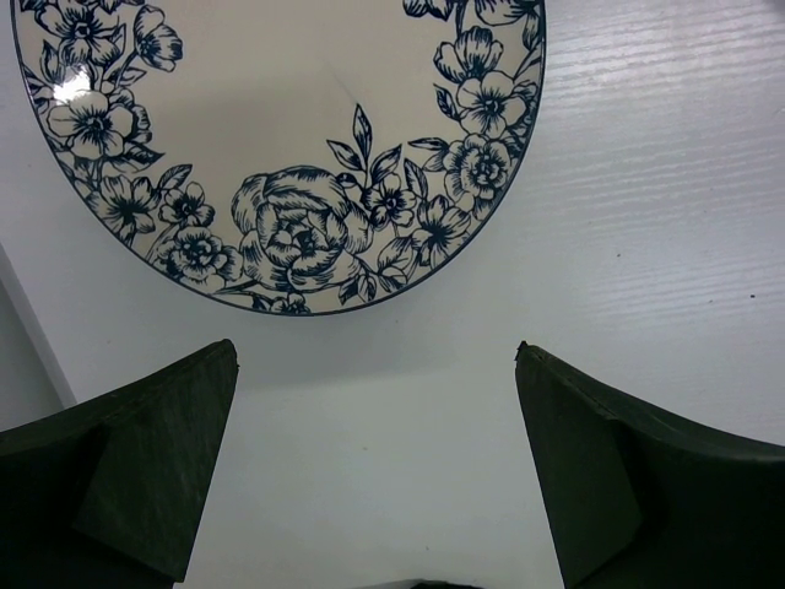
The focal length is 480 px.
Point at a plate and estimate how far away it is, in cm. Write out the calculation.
Pixel: (296, 156)
Edges: (55, 157), (521, 157)
Apparent span = 521 - 55 = 466 px
Physical span ~ 20.6 cm
Depth = focal length * physical span / apparent span = 480 * 20.6 / 466 = 21.2 cm
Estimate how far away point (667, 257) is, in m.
0.238
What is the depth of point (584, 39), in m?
0.205
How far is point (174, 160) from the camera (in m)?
0.227
